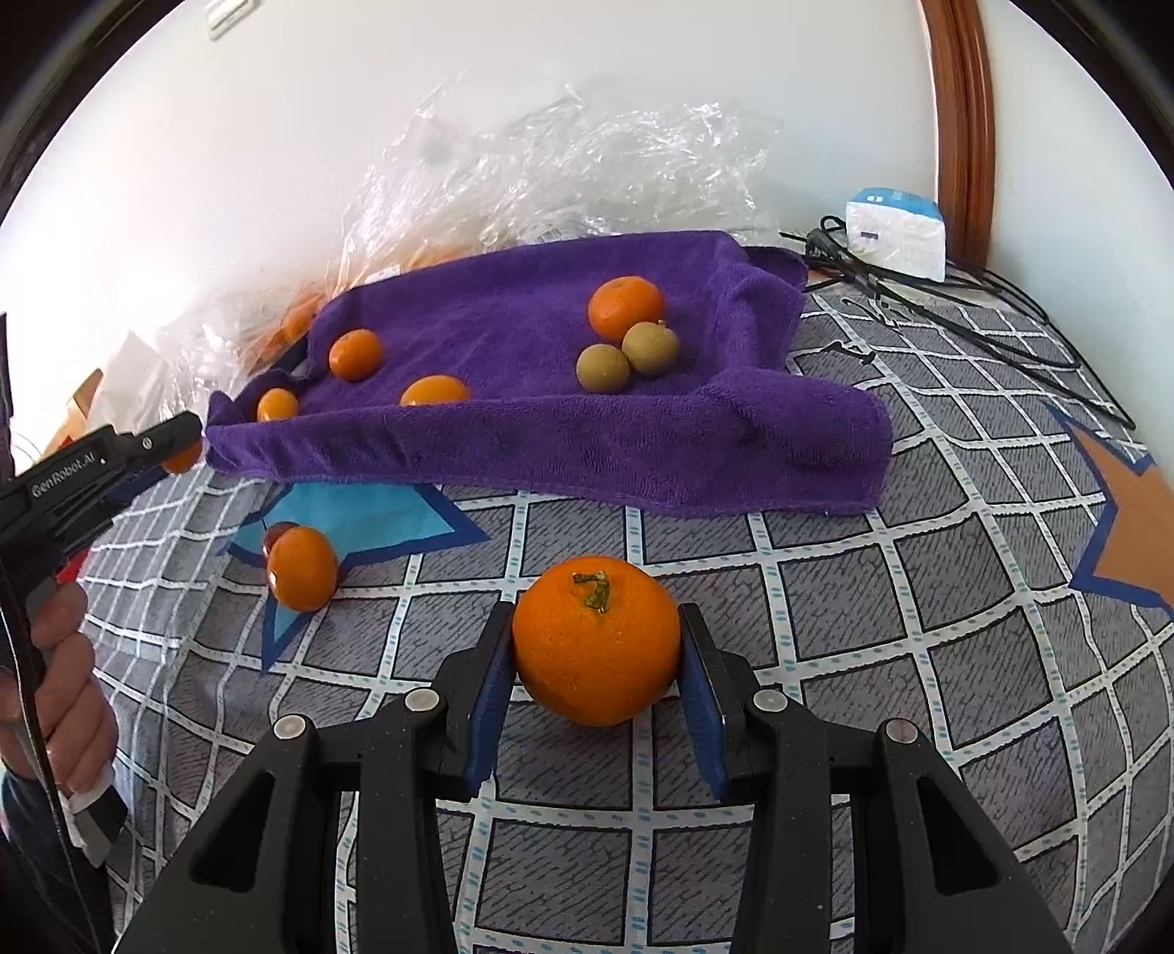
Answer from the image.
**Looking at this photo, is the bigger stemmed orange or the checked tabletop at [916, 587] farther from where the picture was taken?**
The checked tabletop

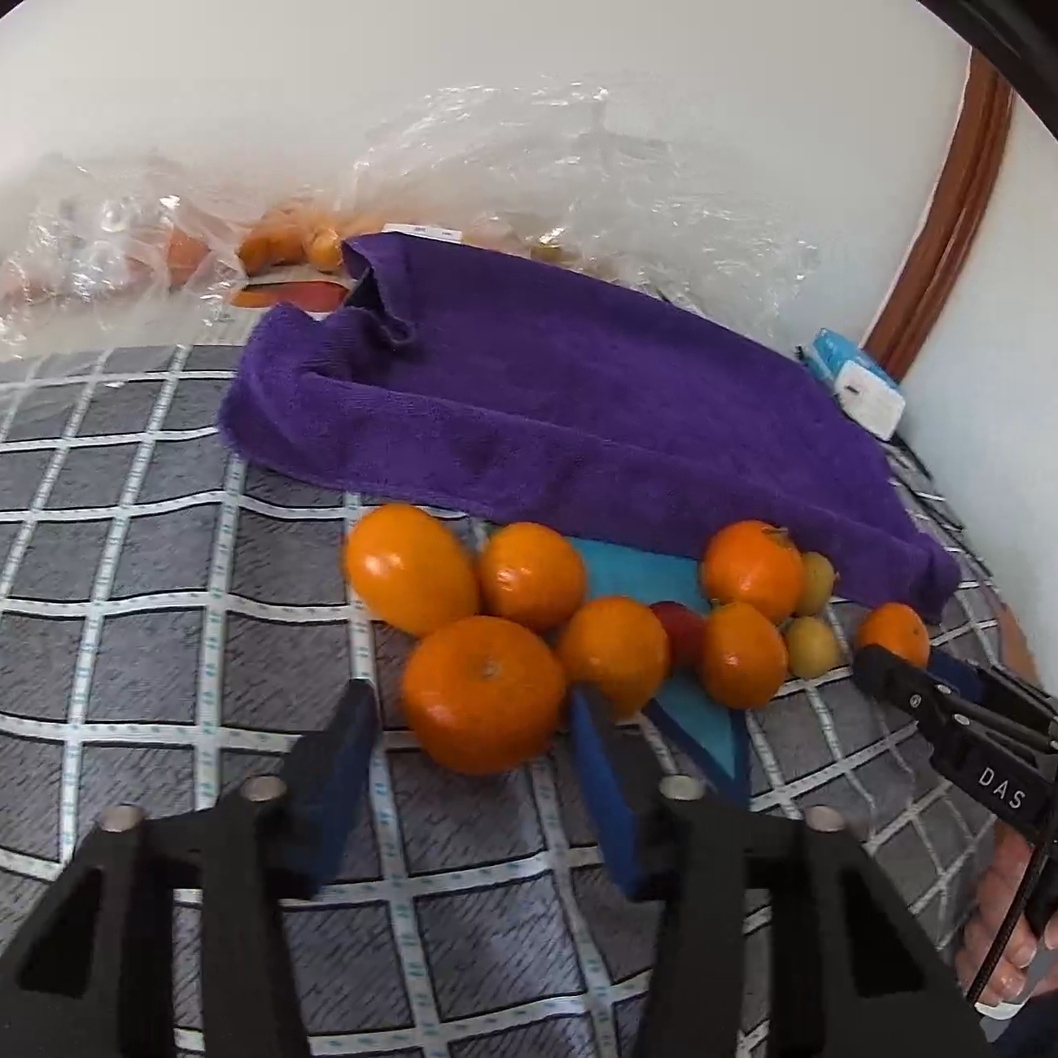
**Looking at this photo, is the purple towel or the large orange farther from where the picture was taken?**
The purple towel

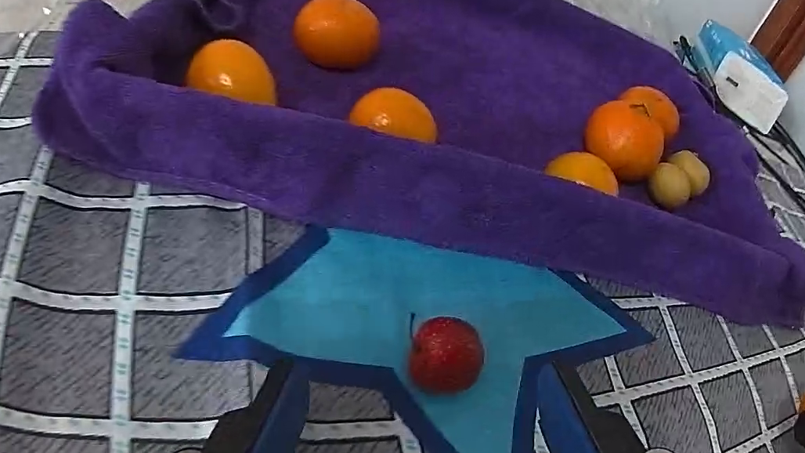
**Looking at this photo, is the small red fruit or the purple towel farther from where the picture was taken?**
The purple towel

